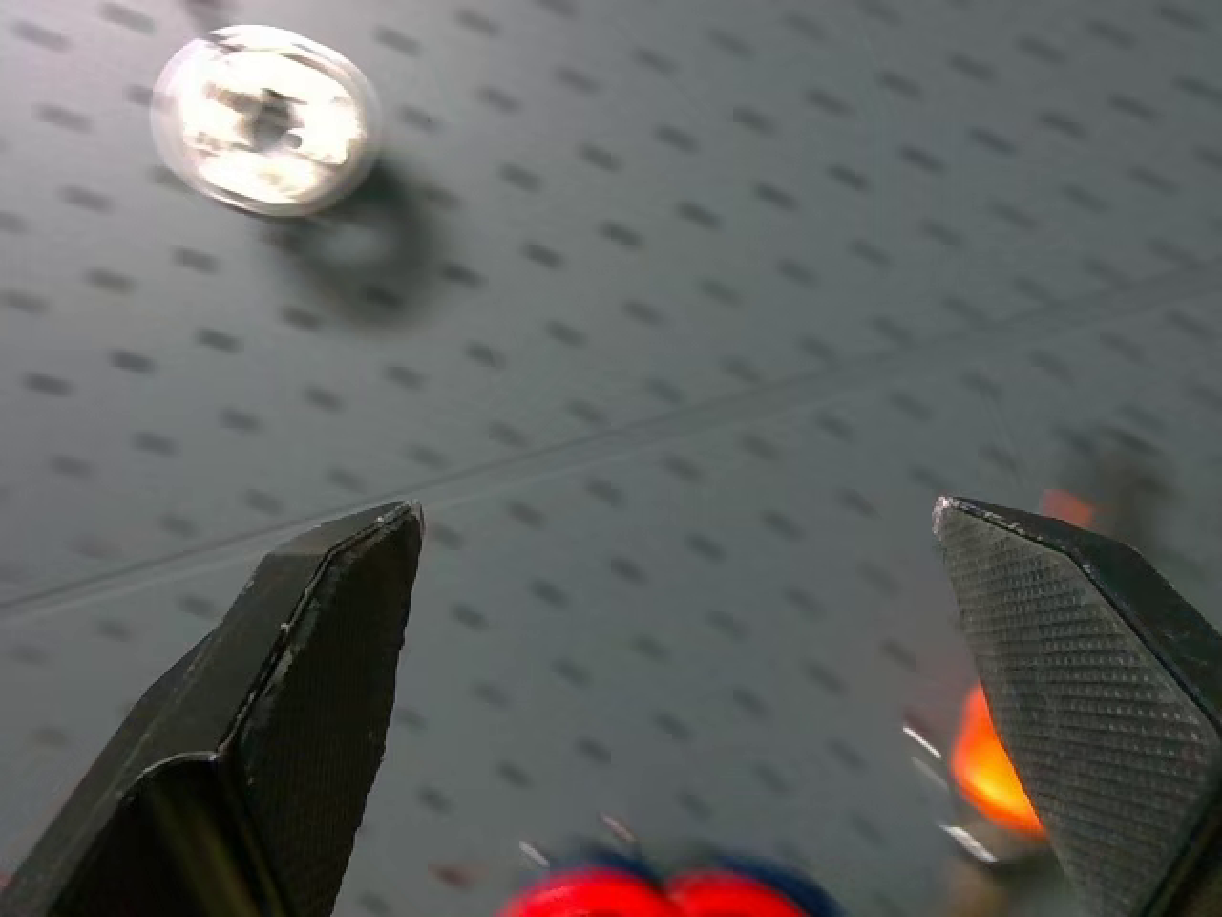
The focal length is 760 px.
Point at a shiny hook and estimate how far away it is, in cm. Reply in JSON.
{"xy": [266, 117], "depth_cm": 21.7}
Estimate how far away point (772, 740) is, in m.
0.230
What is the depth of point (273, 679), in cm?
6.5
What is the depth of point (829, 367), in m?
0.235
